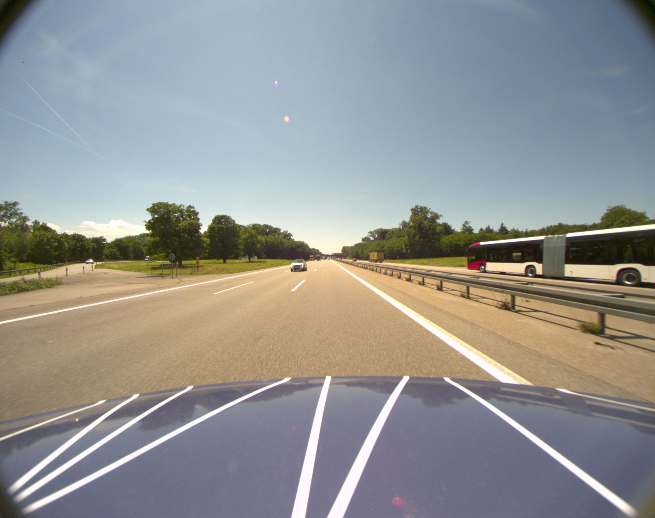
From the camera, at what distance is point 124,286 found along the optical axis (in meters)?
17.2

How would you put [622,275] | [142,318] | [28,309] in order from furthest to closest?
[622,275] → [28,309] → [142,318]

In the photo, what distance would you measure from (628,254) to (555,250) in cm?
491

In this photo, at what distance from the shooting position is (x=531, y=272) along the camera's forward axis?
61.6 feet

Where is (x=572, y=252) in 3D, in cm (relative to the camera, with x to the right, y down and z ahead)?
(1657, -63, 1566)

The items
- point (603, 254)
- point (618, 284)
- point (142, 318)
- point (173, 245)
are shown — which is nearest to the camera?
point (142, 318)

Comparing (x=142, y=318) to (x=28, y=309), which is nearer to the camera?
(x=142, y=318)

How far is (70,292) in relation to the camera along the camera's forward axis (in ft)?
46.7

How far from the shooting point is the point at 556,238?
16.8m

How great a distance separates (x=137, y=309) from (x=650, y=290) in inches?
941

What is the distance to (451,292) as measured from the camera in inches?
412

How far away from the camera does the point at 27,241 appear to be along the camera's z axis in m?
43.1

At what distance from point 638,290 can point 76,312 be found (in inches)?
1016

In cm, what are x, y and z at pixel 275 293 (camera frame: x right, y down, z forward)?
(-265, 159, 1145)

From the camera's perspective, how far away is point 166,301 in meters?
10.1

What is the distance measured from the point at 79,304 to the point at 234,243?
7268 cm

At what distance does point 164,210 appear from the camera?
140 feet

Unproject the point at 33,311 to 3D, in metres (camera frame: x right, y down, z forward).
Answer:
(-11.36, 1.94, 8.86)

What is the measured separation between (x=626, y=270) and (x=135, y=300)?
2586cm

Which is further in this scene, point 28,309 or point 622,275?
point 622,275

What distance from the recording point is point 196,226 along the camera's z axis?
43.8 metres

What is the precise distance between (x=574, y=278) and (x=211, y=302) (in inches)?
878

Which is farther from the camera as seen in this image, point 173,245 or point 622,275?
point 173,245
